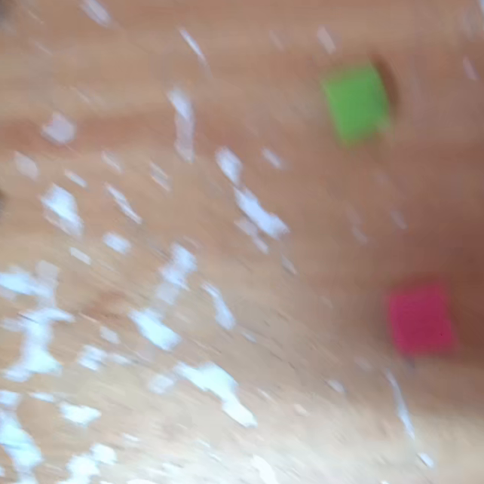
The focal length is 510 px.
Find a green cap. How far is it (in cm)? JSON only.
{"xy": [356, 92], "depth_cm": 16.3}
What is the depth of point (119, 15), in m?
0.197
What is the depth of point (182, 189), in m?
0.191
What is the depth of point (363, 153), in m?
0.169
